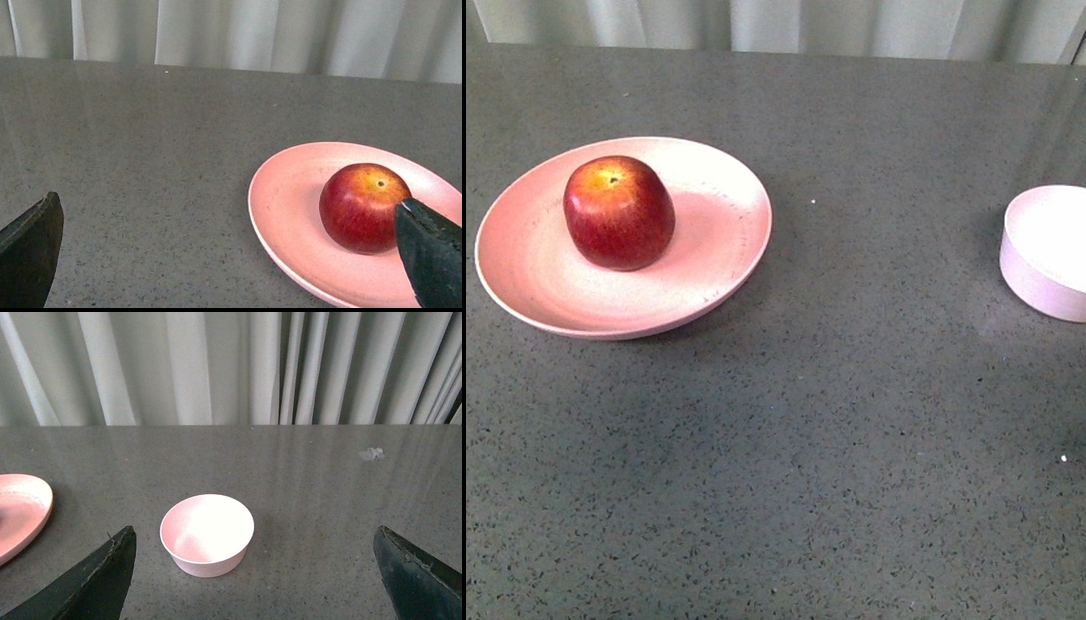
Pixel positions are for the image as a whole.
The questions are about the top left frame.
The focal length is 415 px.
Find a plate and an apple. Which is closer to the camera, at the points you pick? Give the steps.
Plate: at (295, 199), depth ≈ 44.5 cm
Apple: at (360, 205), depth ≈ 35.0 cm
Depths: 35.0 < 44.5
Closer: apple
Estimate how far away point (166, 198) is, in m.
0.45
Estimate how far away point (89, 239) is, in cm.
40.1
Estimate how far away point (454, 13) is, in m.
0.67
